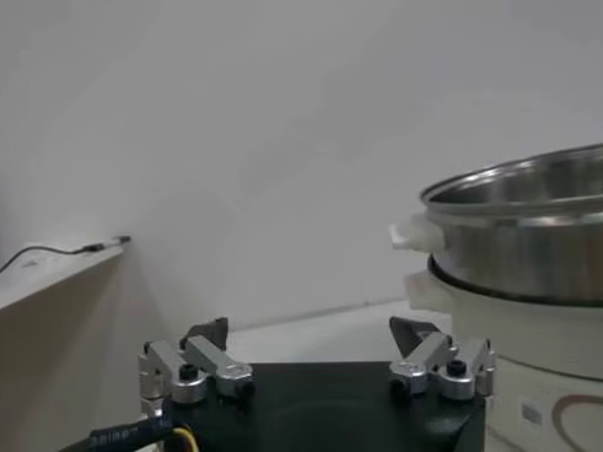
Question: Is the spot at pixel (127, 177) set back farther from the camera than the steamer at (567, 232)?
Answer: yes

